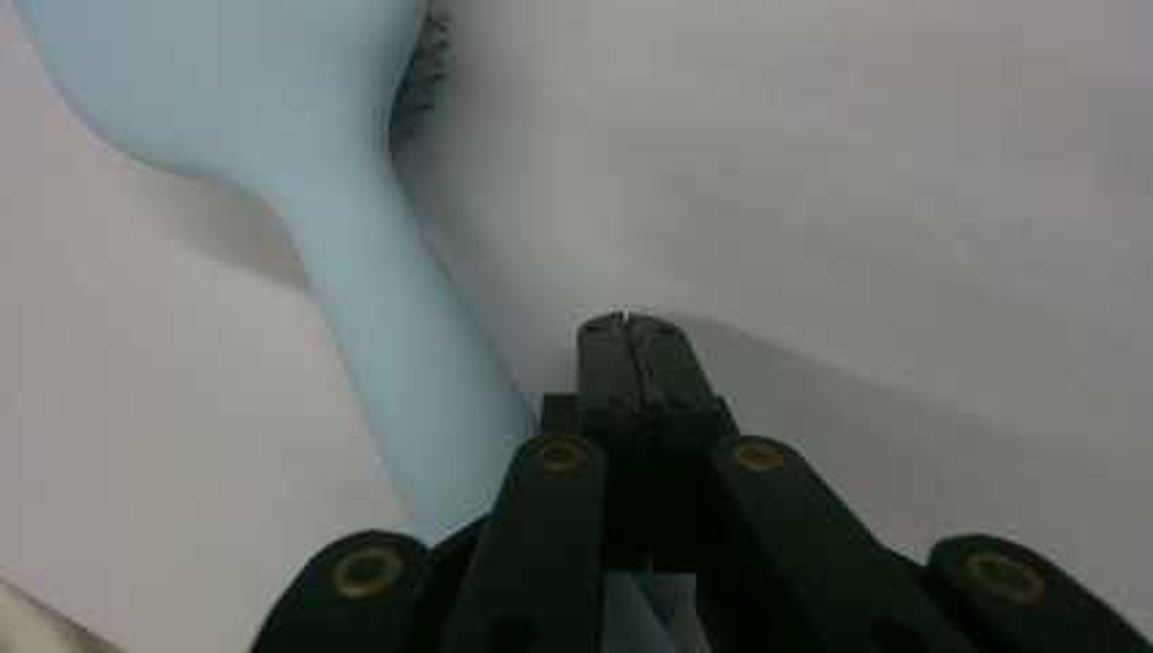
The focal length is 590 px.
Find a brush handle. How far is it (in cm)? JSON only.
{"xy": [441, 401], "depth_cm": 7.8}
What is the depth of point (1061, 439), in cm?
9.9
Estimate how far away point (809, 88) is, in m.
0.111
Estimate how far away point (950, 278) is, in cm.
10.4
